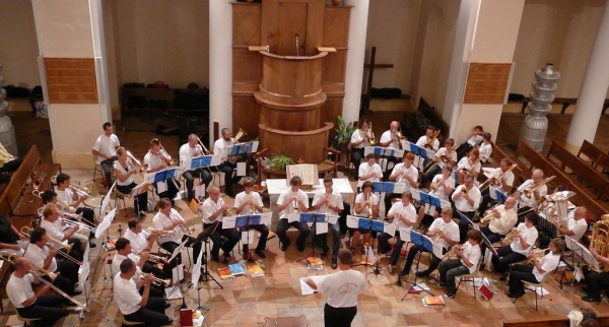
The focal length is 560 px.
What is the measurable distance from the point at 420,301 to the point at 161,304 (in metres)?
4.06

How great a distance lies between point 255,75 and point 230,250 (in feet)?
15.2

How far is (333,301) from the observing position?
23.9ft

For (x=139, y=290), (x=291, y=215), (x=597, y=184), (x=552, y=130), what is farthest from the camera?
(x=552, y=130)

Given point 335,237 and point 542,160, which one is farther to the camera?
point 542,160

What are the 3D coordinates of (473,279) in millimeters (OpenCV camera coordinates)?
(2793, 1921, 9312)

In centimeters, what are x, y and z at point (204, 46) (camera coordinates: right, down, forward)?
(-285, -334, 1606)

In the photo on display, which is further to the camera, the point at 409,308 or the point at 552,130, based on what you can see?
the point at 552,130

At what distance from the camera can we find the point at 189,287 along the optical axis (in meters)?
9.06

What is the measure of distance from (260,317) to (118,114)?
8.75m

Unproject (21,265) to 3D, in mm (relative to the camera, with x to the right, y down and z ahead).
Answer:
(-3616, 1305, 7207)

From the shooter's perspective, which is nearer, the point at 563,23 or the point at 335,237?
the point at 335,237

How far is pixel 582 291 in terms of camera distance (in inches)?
379

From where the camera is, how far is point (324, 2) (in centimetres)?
1235

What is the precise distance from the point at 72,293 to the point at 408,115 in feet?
36.2

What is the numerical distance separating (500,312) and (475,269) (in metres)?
0.83

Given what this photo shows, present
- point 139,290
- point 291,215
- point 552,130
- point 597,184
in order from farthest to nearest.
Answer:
point 552,130, point 597,184, point 291,215, point 139,290

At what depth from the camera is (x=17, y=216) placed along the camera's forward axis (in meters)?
9.60

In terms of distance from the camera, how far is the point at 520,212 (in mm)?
10914

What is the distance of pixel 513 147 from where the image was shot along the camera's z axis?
49.3ft

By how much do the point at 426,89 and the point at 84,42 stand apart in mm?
9493

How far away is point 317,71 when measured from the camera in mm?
12172

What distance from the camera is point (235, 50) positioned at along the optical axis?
12477 mm
